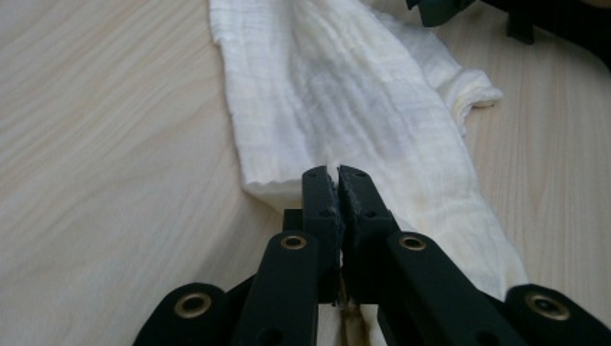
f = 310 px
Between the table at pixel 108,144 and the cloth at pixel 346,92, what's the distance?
110 millimetres
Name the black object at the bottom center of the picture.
a robot gripper
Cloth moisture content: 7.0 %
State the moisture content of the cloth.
7.0 %
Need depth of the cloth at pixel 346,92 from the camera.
148 millimetres
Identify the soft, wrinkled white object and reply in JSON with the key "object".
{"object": "cloth"}
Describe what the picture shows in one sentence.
A black robotic gripper with its jaws close together is over a wrinkled white cloth lying on a light wood-grain surface, with part of another dark object at the top right.
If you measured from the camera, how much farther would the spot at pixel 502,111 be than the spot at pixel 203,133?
56 millimetres
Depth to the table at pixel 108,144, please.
137 millimetres
